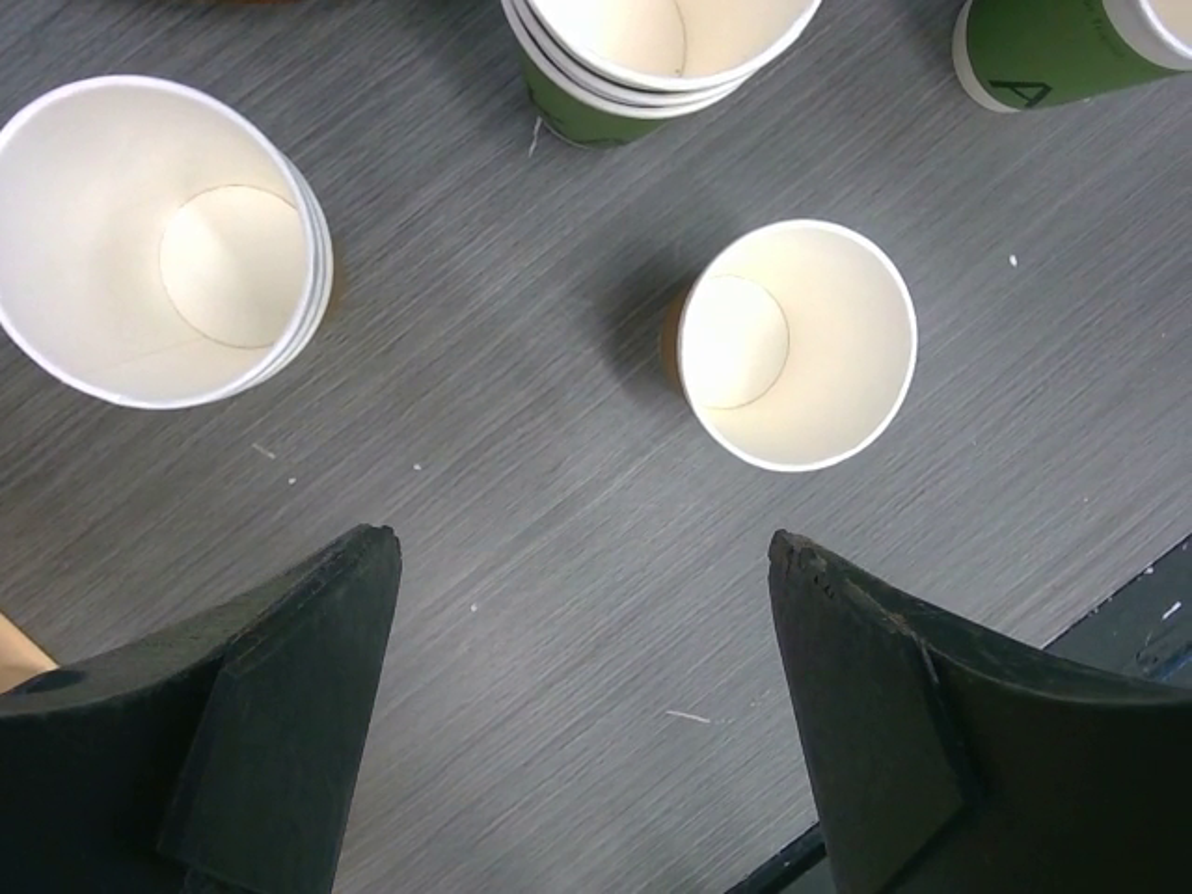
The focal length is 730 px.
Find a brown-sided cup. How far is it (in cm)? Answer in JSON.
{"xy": [798, 345], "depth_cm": 33.6}
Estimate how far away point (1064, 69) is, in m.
0.284
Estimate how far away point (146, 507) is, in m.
0.321
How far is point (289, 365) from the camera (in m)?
0.320
